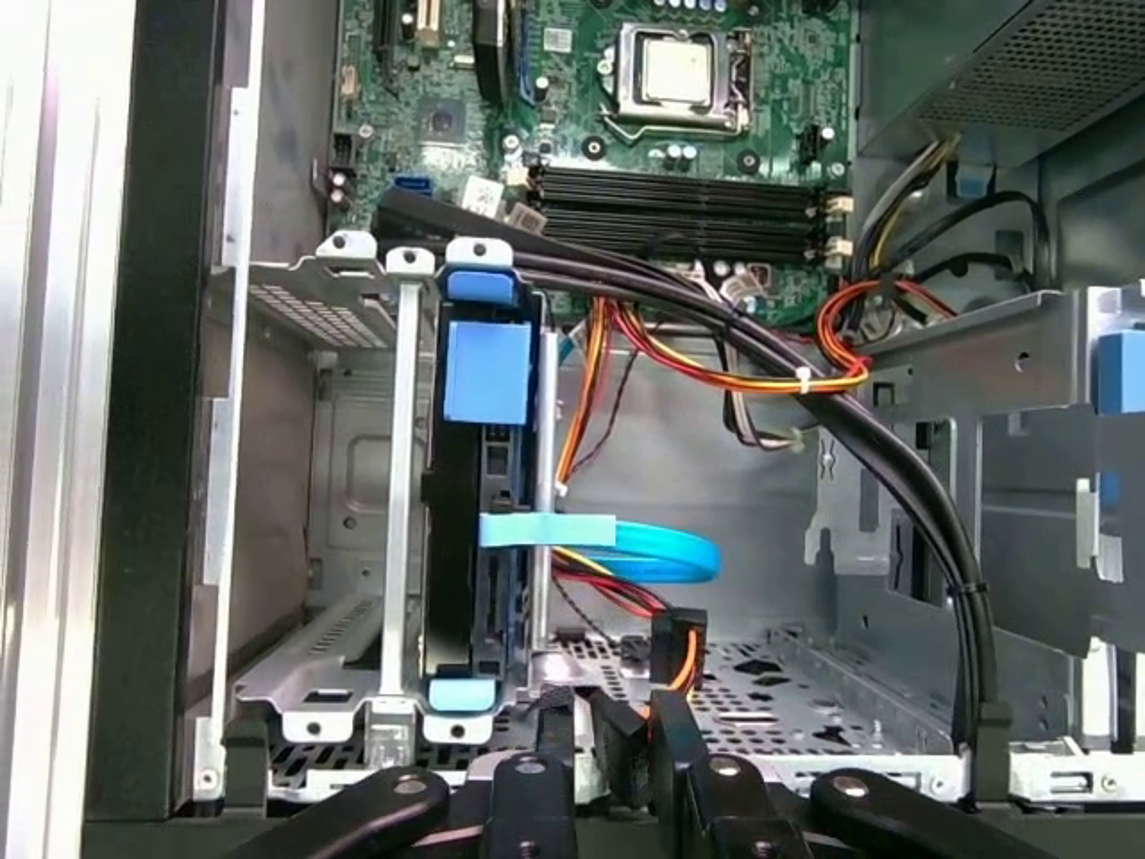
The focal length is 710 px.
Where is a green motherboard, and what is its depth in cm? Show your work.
Pixel: (415, 126)
Edges: (333, 114), (848, 114)
Span in the image = 848 - 333 = 515 px
True span ≈ 24.6 cm
Depth = focal length · true span / span in the image = 710 · 24.6 / 515 = 33.9 cm
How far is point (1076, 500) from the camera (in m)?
0.196
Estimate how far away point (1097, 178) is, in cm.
32.5
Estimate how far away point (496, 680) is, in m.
0.182
